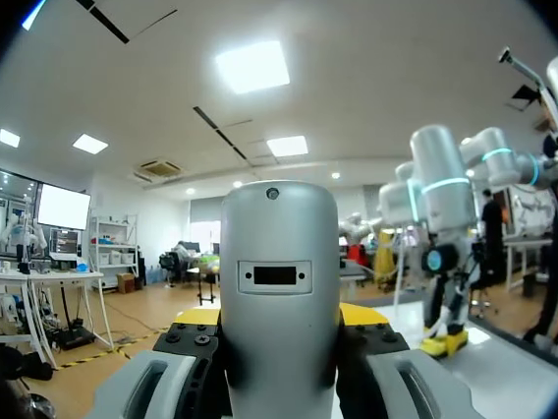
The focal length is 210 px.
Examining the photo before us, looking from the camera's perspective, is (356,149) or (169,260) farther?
(169,260)

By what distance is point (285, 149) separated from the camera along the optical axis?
3.511 meters

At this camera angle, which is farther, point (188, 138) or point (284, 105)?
point (188, 138)

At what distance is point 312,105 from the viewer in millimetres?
2351

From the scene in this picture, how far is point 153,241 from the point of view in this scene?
15.205 ft

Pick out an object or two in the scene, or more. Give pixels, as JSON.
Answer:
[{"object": "probe", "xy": [278, 298]}]

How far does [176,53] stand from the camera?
4.353ft

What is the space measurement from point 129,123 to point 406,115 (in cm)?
385.9

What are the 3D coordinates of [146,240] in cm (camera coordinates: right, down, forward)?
(-331.8, 74.7, 442.6)

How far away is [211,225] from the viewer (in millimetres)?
5569

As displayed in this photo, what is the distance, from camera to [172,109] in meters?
2.125

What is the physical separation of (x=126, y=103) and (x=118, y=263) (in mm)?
3250

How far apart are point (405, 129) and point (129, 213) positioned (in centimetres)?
587.8

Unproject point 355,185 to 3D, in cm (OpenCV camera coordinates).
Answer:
(195.7, -63.0, 510.0)

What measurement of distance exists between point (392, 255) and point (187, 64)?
13.417 feet

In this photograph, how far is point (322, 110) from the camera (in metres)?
2.452

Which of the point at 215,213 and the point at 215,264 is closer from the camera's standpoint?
the point at 215,264

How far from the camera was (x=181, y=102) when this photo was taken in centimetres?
204.0
